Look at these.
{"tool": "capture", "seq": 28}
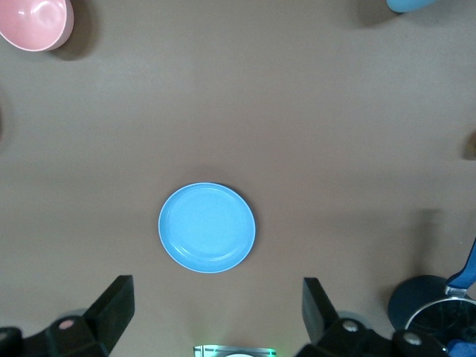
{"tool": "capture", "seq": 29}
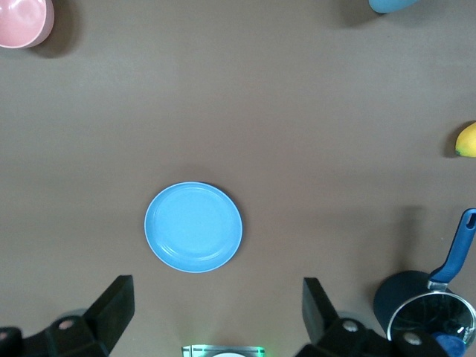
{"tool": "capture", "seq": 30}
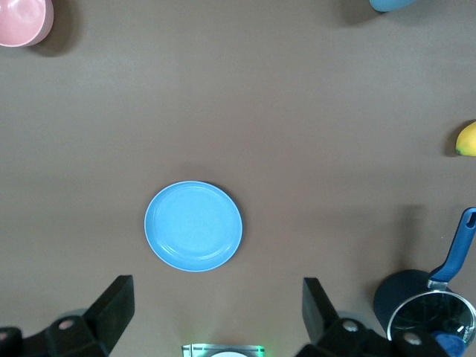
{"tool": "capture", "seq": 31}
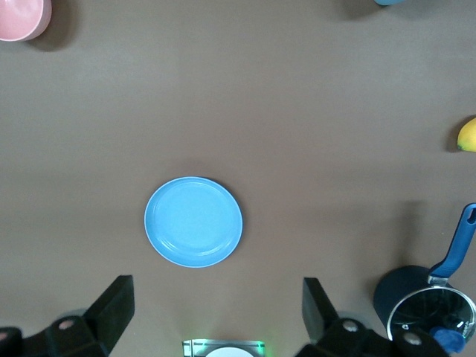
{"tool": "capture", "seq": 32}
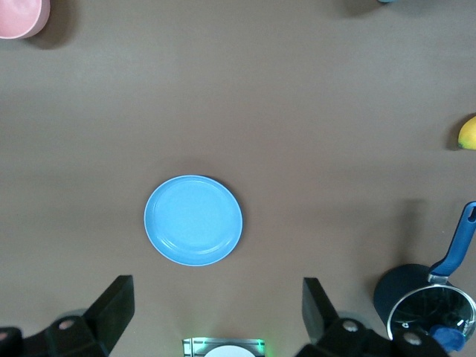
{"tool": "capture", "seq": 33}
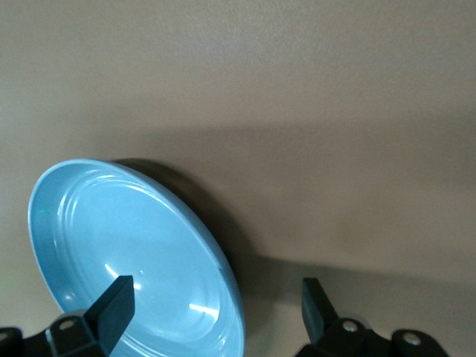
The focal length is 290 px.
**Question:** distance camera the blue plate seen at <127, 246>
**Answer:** 227 mm or so.

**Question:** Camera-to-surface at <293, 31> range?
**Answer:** Approximately 129 mm.

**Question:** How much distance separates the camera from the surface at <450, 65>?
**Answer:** About 109 mm from the camera.

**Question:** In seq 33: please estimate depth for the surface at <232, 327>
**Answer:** The depth is 188 mm.

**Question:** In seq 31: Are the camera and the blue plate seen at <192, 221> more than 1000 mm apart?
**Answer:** No.

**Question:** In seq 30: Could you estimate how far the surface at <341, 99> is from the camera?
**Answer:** The camera is 538 mm from the surface at <341, 99>.

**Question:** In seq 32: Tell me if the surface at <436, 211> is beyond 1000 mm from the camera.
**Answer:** No.

